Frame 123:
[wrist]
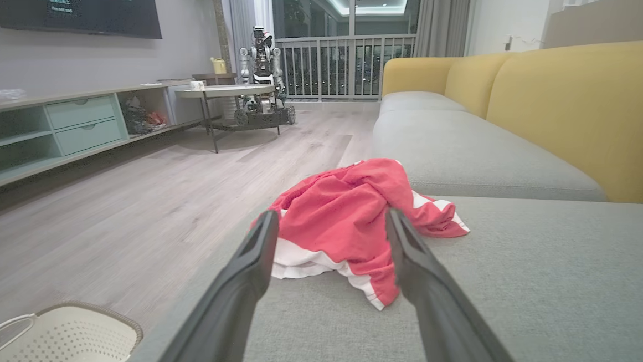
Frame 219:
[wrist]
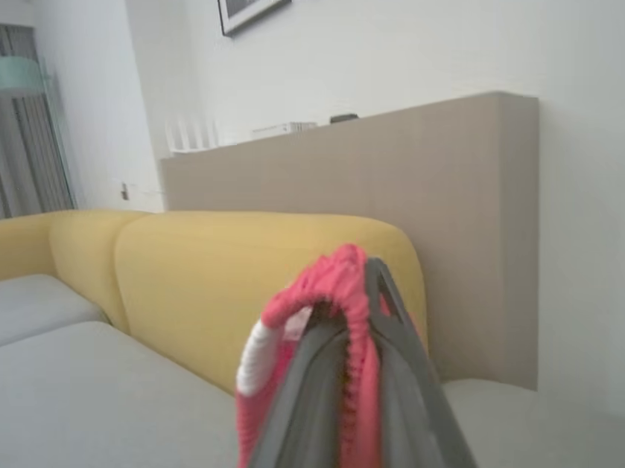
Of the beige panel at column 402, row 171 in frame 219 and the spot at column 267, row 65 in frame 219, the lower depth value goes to the beige panel at column 402, row 171 in frame 219.
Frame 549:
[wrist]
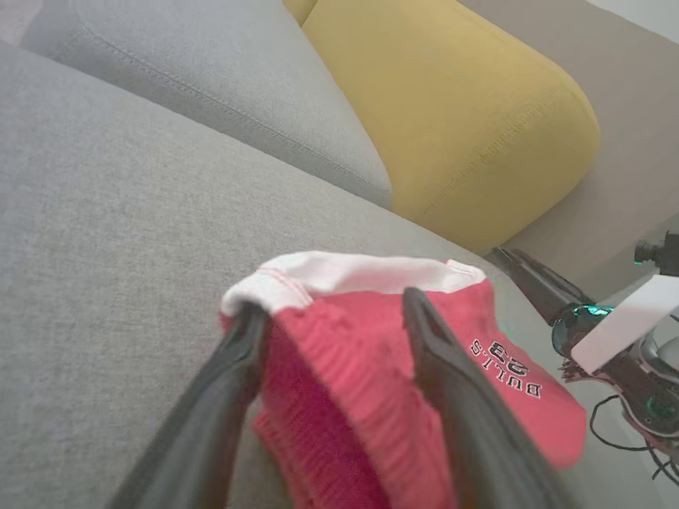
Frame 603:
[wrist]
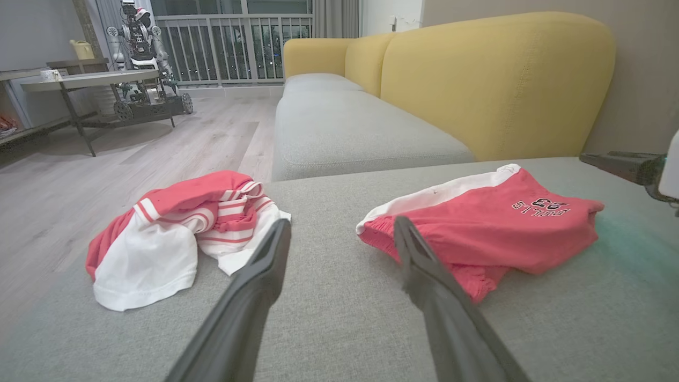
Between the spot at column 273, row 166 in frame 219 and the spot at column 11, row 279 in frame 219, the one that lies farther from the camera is the spot at column 11, row 279 in frame 219.
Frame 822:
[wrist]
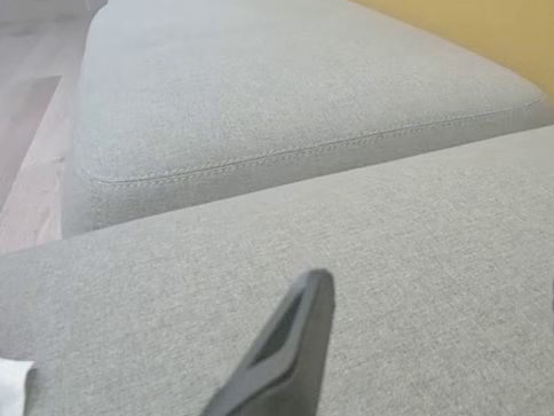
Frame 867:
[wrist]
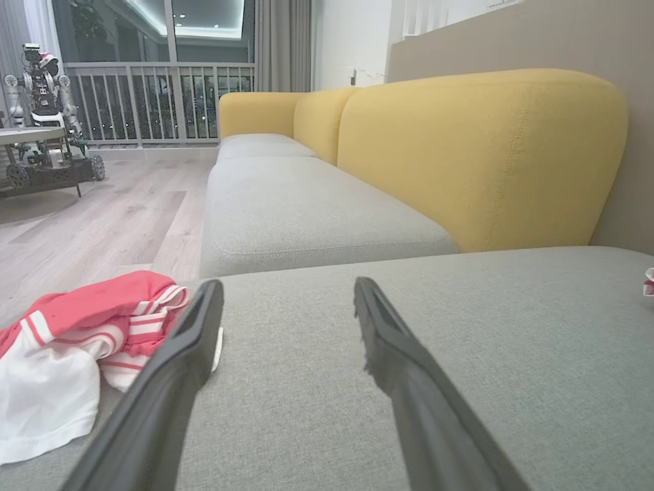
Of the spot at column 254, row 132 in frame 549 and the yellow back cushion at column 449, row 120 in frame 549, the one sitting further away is the yellow back cushion at column 449, row 120 in frame 549.
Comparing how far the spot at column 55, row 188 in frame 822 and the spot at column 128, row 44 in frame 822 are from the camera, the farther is the spot at column 55, row 188 in frame 822.
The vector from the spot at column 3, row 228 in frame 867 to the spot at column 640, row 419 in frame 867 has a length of 223 centimeters.
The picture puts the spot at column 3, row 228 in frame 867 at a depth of 146 centimeters.
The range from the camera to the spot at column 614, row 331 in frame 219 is 75 centimeters.
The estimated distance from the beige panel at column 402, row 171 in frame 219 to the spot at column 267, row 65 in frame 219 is 98 centimeters.
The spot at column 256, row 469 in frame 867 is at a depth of 22 centimeters.
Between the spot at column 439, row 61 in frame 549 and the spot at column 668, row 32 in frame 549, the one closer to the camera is the spot at column 439, row 61 in frame 549.
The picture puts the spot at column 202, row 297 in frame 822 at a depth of 29 centimeters.
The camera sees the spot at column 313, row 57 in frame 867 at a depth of 306 centimeters.
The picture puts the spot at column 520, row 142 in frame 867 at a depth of 68 centimeters.
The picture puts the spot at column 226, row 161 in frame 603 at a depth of 148 centimeters.
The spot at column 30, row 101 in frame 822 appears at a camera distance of 198 centimeters.
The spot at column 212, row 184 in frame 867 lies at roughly 115 centimeters from the camera.
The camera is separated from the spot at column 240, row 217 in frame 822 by 37 centimeters.
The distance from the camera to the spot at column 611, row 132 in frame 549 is 70 centimeters.
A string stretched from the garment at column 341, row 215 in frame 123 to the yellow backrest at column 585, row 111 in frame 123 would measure 88 centimeters.
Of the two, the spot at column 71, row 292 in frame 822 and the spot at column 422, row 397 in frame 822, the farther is the spot at column 71, row 292 in frame 822.
